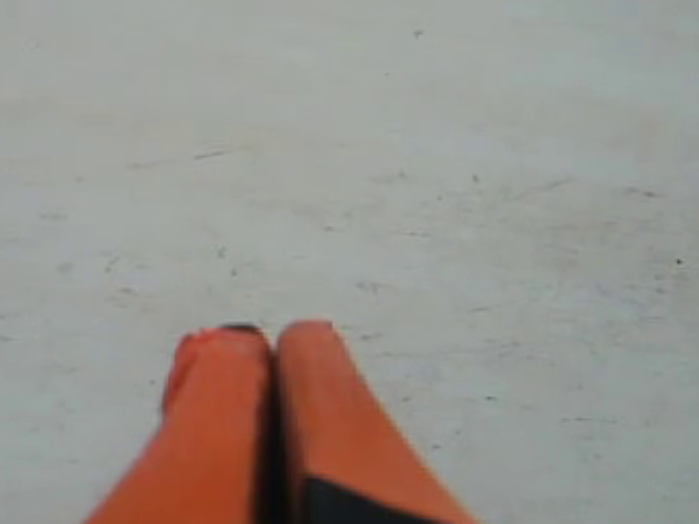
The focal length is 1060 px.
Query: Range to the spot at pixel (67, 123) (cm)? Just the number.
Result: 37
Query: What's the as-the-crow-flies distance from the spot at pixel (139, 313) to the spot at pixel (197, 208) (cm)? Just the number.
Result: 5
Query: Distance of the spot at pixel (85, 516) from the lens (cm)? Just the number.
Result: 27
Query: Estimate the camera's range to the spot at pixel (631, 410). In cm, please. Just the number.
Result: 34
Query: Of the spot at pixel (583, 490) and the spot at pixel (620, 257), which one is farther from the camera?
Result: spot at pixel (620, 257)
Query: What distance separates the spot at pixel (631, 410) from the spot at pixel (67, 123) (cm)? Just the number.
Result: 21
